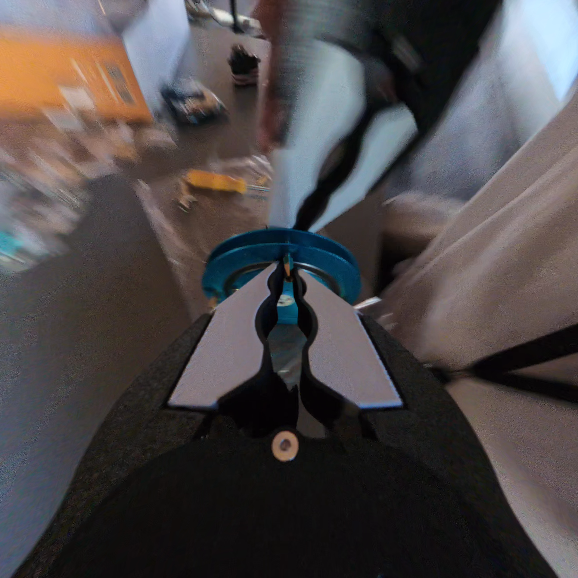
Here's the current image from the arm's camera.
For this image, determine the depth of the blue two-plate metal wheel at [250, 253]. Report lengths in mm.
Its depth is about 149 millimeters.
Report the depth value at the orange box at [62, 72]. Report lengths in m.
Its depth is about 0.303 meters.
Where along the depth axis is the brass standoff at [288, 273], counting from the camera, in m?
Around 0.136 meters.
